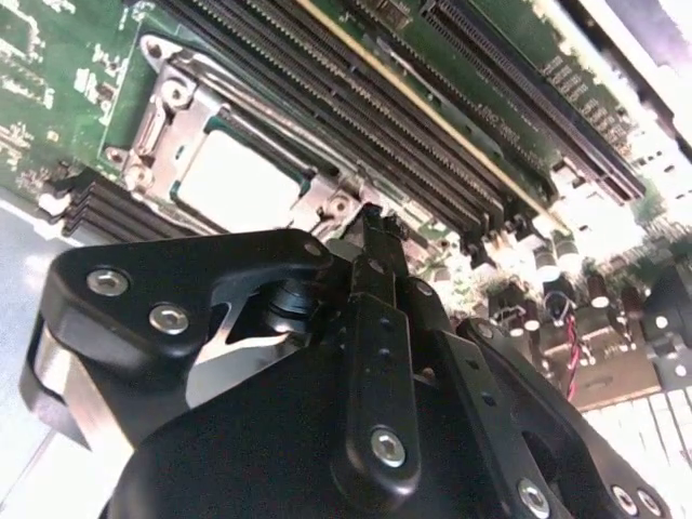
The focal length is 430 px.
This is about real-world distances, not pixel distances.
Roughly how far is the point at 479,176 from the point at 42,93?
0.165 metres

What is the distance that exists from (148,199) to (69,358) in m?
0.132

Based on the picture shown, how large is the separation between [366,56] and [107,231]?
0.511ft

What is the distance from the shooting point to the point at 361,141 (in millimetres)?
146

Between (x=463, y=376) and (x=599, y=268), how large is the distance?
0.385 feet

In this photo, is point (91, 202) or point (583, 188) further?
point (91, 202)

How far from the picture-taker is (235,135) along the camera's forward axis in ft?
0.496

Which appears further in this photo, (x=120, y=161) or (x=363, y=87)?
(x=120, y=161)

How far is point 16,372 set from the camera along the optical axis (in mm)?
175

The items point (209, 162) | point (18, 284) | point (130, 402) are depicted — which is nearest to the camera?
point (130, 402)

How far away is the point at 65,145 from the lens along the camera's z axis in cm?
17.8

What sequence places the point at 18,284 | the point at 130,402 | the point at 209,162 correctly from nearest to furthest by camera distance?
1. the point at 130,402
2. the point at 209,162
3. the point at 18,284

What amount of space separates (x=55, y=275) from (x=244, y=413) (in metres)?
0.037

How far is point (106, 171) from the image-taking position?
0.603 ft

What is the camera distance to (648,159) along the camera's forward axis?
0.438ft

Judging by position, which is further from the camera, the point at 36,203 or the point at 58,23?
the point at 36,203

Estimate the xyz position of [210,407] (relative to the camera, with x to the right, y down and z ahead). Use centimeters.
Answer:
(-2.0, 2.2, 6.4)

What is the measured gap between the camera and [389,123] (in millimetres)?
140

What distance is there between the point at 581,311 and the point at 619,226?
1.67 inches

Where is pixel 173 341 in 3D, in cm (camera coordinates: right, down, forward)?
(-2.7, 1.3, 6.8)

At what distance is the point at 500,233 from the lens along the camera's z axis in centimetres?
15.0

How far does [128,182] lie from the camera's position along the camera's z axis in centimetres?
17.8

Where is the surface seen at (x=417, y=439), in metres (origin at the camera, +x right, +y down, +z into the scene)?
(0.011, 0.028, 0.065)
